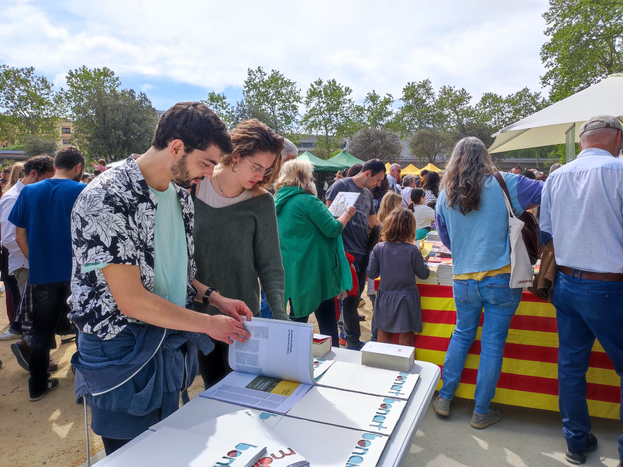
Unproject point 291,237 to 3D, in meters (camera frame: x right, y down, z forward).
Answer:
(-0.13, 0.03, 2.61)

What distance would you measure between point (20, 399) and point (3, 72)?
1301 inches

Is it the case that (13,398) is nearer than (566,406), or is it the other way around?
(566,406)

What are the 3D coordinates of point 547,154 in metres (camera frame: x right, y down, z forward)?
(26.22, -8.84, 44.10)

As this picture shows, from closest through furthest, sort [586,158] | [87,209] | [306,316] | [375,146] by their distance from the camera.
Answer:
[87,209] → [586,158] → [306,316] → [375,146]

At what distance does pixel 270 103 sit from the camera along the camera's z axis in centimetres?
3278

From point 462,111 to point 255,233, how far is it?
3978cm

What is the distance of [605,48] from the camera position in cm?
1757

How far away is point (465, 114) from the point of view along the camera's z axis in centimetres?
3691

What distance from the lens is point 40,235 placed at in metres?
2.90

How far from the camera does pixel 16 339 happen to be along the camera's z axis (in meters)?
4.15

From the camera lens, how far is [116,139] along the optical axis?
22.8 m

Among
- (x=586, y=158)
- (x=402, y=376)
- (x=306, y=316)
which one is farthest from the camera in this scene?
(x=306, y=316)

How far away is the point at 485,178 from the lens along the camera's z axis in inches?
92.1

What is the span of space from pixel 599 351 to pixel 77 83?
1284 inches

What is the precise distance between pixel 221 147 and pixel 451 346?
2.07 meters

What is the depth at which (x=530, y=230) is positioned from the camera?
237 centimetres

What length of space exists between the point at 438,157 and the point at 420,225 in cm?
5117

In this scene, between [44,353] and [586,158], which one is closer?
[586,158]

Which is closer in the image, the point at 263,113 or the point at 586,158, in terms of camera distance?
the point at 586,158

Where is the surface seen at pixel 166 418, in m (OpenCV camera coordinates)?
(-0.40, 0.51, 1.09)

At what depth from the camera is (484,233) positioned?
2.34m

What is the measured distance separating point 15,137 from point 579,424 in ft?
118
